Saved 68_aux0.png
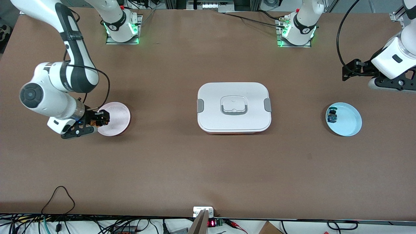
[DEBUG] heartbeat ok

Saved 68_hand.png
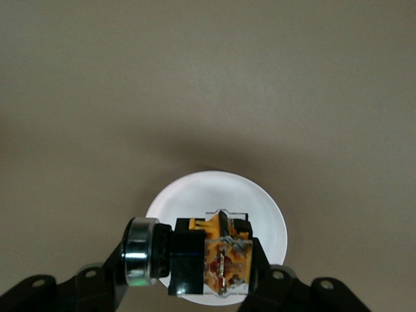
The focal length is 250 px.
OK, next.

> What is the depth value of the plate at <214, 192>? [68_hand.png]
approx. 31.7 centimetres
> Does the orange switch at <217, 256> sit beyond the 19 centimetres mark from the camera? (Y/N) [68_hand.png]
N
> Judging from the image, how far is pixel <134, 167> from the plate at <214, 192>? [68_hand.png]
approx. 10.7 centimetres
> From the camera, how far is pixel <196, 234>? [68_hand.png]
approx. 12.6 centimetres
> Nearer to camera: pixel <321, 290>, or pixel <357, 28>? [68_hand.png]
pixel <321, 290>
